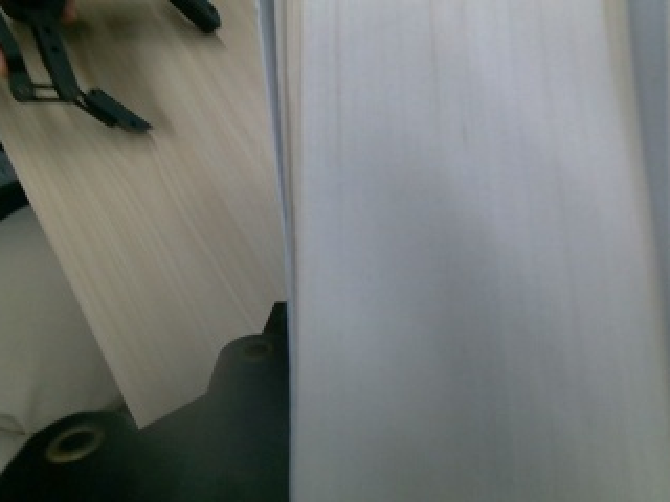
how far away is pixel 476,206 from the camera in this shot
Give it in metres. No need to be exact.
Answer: That's 0.07m.
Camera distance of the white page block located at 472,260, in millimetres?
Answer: Roughly 67mm.
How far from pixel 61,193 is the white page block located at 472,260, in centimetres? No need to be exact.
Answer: Somewhere around 33cm.
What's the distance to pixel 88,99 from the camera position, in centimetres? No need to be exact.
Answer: Approximately 29cm.
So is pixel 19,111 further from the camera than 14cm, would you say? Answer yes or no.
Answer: Yes
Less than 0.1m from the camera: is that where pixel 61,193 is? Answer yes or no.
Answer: No
